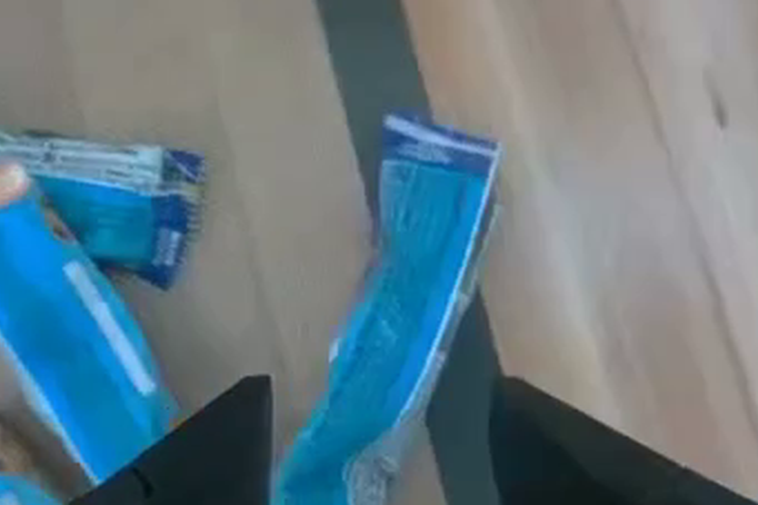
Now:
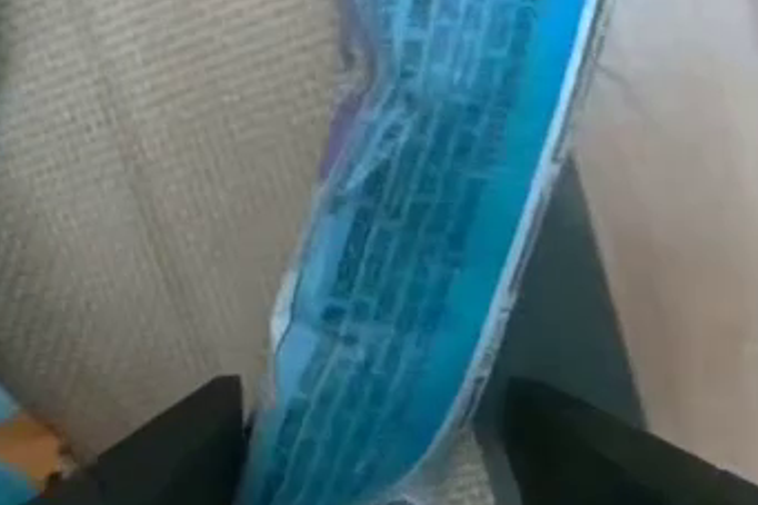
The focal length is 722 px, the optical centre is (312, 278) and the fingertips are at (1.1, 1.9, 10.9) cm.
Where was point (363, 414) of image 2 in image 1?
[368, 399]
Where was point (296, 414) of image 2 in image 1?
[336, 394]
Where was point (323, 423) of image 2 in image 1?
[349, 402]
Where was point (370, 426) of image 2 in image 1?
[370, 405]
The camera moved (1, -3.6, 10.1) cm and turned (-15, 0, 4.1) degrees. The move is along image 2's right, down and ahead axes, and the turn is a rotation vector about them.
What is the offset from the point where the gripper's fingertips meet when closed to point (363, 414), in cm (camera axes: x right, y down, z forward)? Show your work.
In image 1: (368, 399)
Lens distortion: small
With the camera's turn undone = (368, 399) rotated by (15, 0, -4.1) degrees = (369, 205)
Shift in y = 205 - 414 = -209 px
Pixels from centre = 205 - 278 = -73 px
Depth = (focal length × move down - pixels from centre × move ahead) / shift = (722 × (-3.6) - (-73) × 10.1) / (-209) = (-2599.2 - (-737.3)) / (-209) = -1861.9 / (-209) = 8.9 cm
Right of the camera = (x - centre x) × depth / focal length = (363 - 312) × 8.9 / 722 = 0.6 cm
Down from the camera = (y - centre y) × depth / focal length = (414 - 278) × 8.9 / 722 = 1.7 cm
Offset = (right, down, depth) - fingertips = (0.6, 1.7, 8.9) - (1.1, 1.9, 10.9) = (-0.5, -0.2, -2.0) cm
Would closing now pinch that exact spot? yes
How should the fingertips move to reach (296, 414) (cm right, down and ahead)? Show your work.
In image 1: (336, 394)
Lens distortion: small
With the camera's turn undone = (336, 394) rotated by (15, 0, -4.1) degrees = (337, 202)
Shift in y = 202 - 414 = -212 px
Pixels from centre = 202 - 278 = -76 px
Depth = (focal length × move down - pixels from centre × move ahead) / shift = (722 × (-3.6) - (-76) × 10.1) / (-212) = (-2599.2 - (-767.6)) / (-212) = -1831.6 / (-212) = 8.6 cm
Right of the camera = (x - centre x) × depth / focal length = (296 - 312) × 8.6 / 722 = -0.2 cm
Down from the camera = (y - centre y) × depth / focal length = (414 - 278) × 8.6 / 722 = 1.6 cm
Offset = (right, down, depth) - fingertips = (-0.2, 1.6, 8.6) - (1.1, 1.9, 10.9) = (-1.3, -0.3, -2.3) cm
Would closing now pinch that exact spot? maybe
